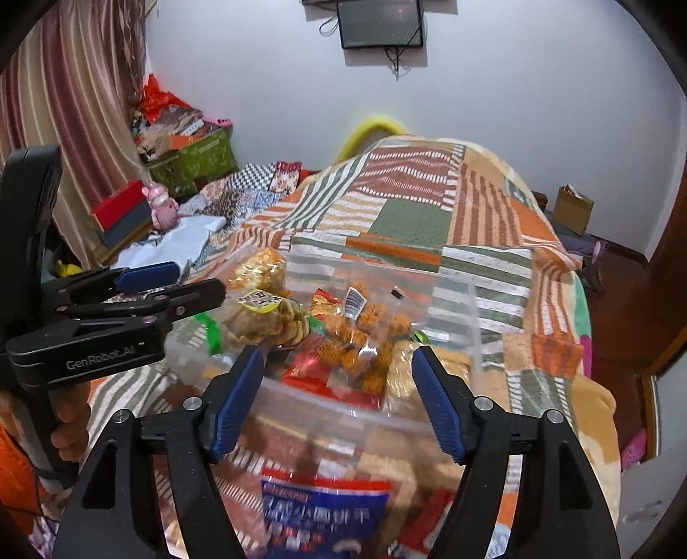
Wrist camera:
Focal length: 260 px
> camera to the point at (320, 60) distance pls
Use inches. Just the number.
40.3
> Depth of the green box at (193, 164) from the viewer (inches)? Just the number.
49.5
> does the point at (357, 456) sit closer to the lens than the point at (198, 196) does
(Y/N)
Y.
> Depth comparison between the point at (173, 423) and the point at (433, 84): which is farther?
point at (433, 84)
